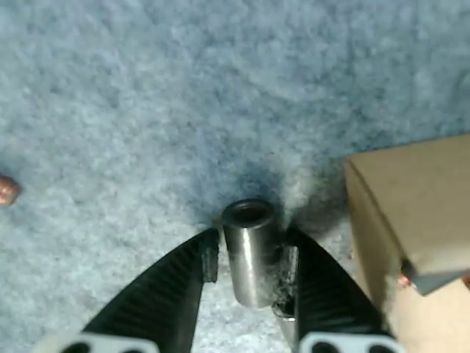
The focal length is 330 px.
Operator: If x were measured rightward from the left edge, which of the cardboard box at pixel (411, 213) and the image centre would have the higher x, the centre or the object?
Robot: the object
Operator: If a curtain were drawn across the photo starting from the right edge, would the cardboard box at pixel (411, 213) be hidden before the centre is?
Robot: yes
